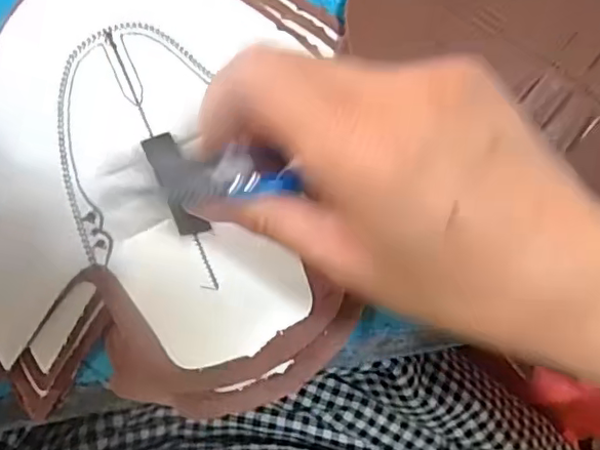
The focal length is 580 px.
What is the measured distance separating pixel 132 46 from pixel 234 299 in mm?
112

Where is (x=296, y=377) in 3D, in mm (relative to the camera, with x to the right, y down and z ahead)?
(-2, 63, 247)

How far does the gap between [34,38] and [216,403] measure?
0.167m

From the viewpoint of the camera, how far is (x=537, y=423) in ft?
1.456

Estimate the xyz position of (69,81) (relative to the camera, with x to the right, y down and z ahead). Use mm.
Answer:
(-94, -58, 224)

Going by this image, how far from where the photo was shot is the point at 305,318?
23.9cm

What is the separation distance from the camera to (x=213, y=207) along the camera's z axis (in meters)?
0.185

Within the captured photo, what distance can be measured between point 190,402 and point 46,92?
0.139 m

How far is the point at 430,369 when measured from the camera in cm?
39.8

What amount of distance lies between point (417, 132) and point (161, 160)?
114mm

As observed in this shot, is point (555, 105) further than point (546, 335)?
Yes

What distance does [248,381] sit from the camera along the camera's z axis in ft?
0.790

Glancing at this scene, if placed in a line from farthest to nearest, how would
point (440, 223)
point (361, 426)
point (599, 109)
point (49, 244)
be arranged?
point (361, 426)
point (599, 109)
point (49, 244)
point (440, 223)

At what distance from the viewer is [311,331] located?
242 millimetres

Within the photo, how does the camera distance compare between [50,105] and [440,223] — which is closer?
[440,223]

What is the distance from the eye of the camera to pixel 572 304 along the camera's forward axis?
0.169 meters

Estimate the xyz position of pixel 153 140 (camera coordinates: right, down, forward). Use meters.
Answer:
(-0.060, -0.034, 0.228)

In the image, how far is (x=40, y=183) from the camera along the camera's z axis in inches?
8.71

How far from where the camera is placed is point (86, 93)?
0.225m

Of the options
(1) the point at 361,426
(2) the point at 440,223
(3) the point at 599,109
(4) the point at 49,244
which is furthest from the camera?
(1) the point at 361,426

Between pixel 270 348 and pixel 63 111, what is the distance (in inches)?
4.99

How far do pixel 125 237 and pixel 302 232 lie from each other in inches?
3.25

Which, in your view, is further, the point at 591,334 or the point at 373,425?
the point at 373,425
